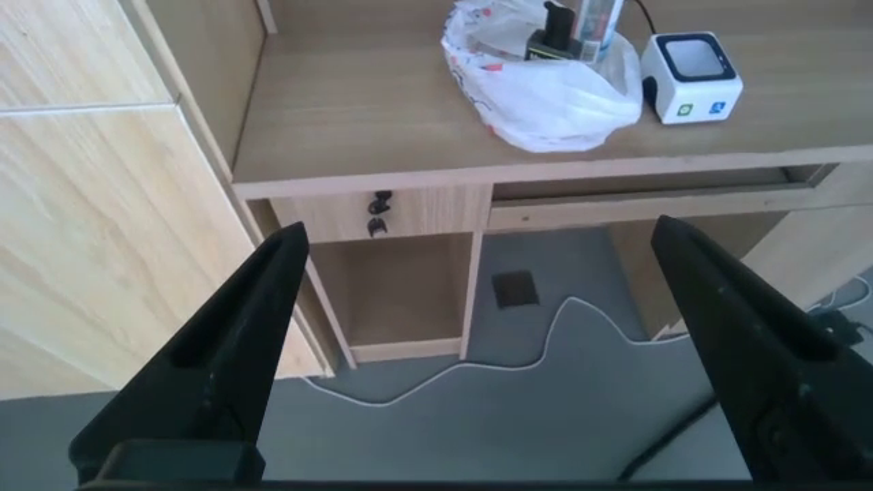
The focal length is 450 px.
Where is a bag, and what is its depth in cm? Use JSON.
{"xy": [547, 94], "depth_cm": 52.3}
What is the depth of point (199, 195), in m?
0.545
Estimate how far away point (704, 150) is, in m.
0.584
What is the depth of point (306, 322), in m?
0.859
